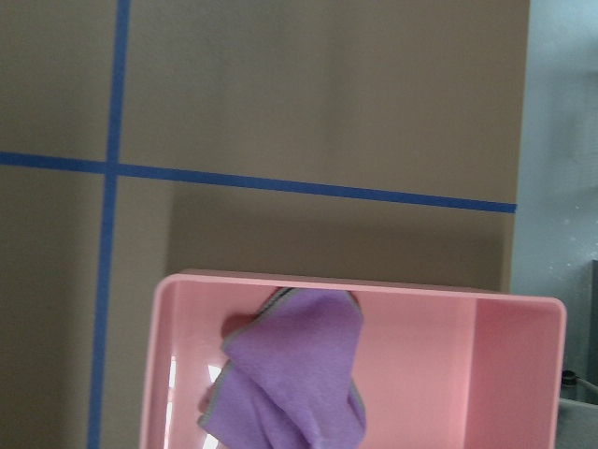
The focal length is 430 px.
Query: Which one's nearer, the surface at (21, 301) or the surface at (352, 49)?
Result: The surface at (21, 301)
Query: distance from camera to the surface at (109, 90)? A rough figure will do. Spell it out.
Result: Thirty-six centimetres
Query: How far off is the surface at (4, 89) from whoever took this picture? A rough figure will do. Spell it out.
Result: Thirty-four centimetres
